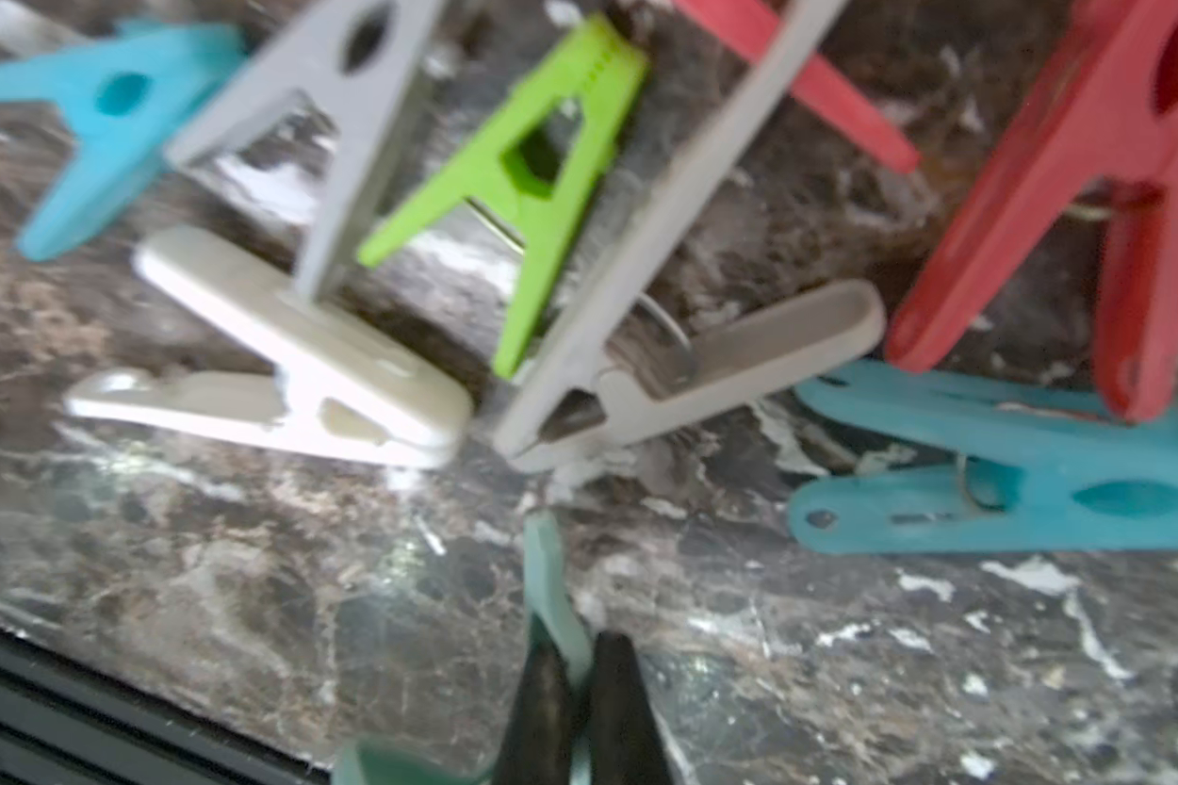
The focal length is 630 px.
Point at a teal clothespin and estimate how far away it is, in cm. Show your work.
Position in the image: (127, 87)
Opposite edges: (75, 48), (121, 210)
Size in pixels = √((121 - 75)² + (210 - 48)²) = 168 px
Real size ≈ 2.5 cm
Depth = focal length × real size / size in pixels = 630 × 2.5 / 168 = 9.4 cm
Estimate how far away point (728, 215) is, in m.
0.09
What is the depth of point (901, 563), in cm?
10.6
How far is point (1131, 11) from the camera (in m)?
0.06
